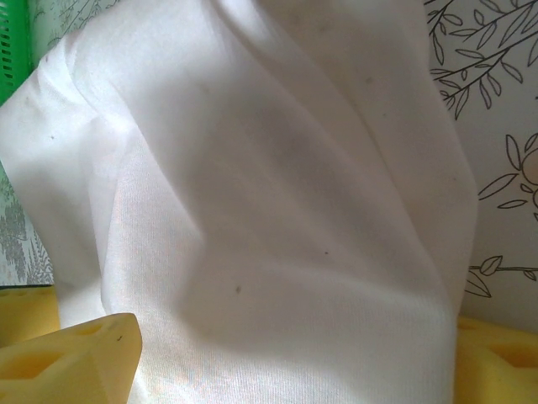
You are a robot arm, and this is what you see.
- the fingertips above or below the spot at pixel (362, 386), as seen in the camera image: Above.
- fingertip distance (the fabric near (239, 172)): 5.1 cm.
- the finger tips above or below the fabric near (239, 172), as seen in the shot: Below.
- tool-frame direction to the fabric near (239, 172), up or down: Up.
